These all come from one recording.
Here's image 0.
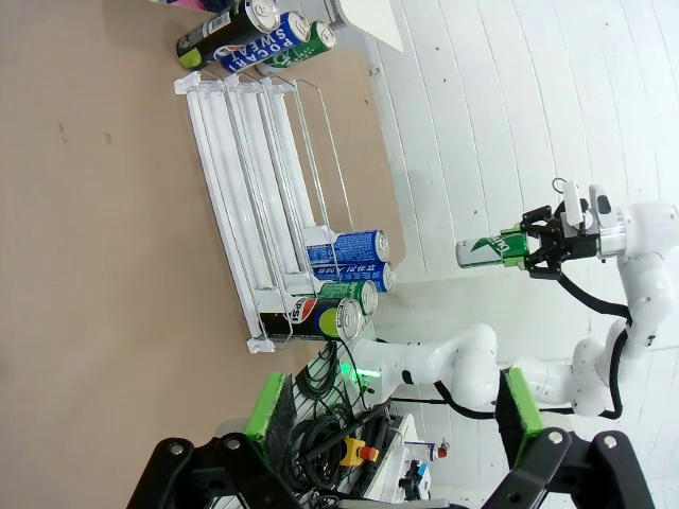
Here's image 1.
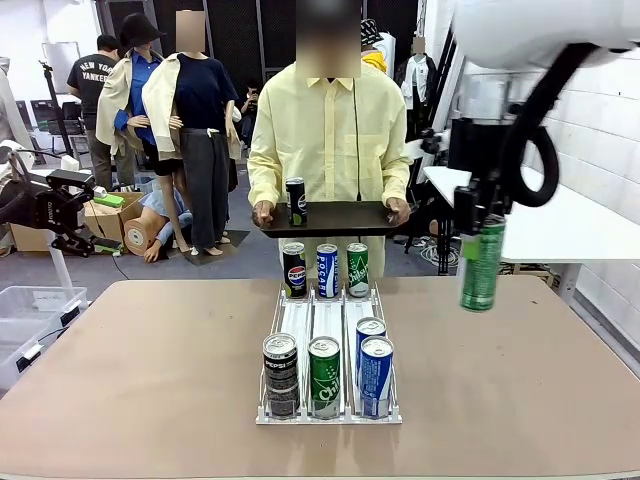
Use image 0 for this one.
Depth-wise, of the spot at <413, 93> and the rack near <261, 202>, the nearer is the rack near <261, 202>.
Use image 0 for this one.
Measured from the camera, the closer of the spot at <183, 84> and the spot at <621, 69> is the spot at <183, 84>.
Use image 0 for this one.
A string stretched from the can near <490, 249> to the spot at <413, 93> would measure 143.8 cm.
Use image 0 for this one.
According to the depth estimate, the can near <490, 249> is 63.2 cm from the camera.
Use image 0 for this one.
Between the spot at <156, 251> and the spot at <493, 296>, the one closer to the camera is the spot at <156, 251>.
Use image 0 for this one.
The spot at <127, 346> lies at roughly 35.5 cm from the camera.
